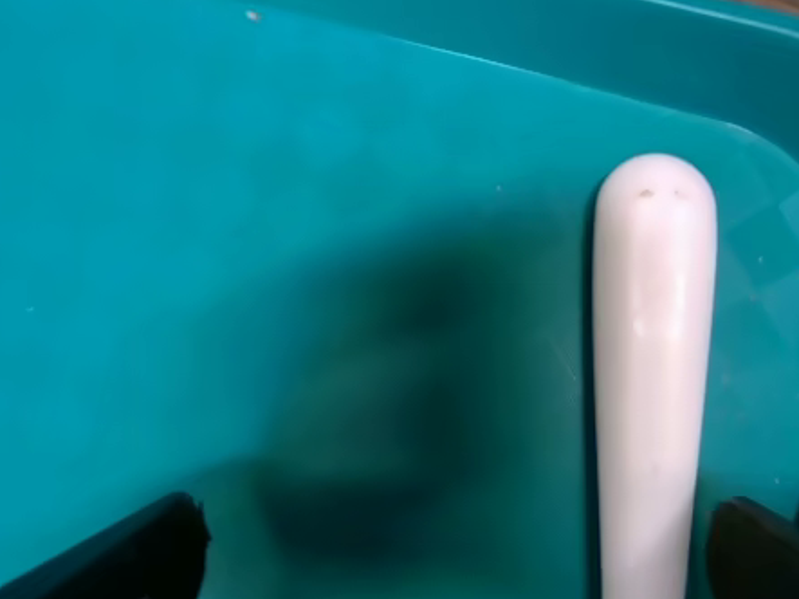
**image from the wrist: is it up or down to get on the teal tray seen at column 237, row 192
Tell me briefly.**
In the picture, up.

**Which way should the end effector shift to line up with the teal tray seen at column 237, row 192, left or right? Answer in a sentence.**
For the teal tray seen at column 237, row 192, it's left.

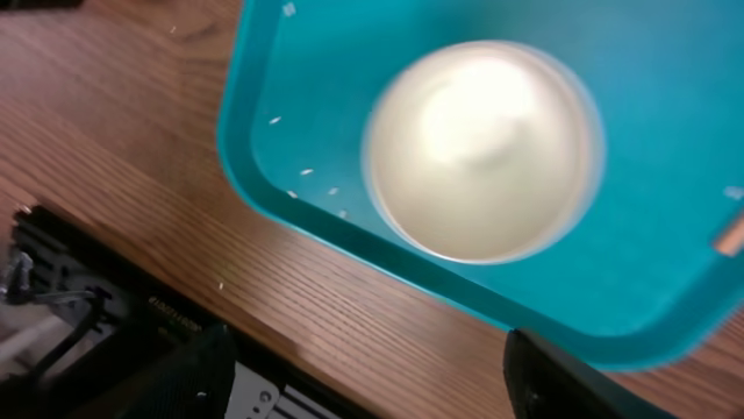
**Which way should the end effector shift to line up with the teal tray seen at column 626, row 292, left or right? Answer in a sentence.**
For the teal tray seen at column 626, row 292, it's right.

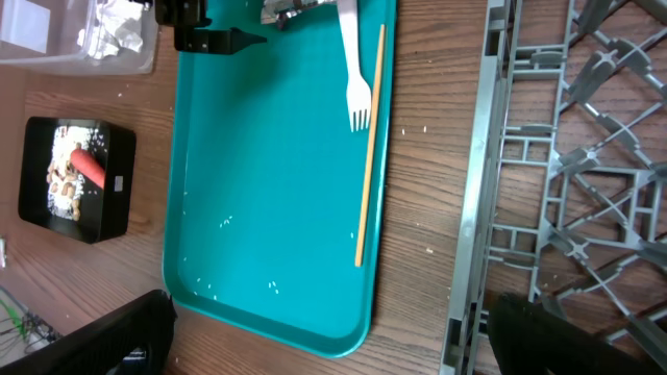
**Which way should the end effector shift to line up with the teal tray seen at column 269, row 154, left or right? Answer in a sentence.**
For the teal tray seen at column 269, row 154, it's left.

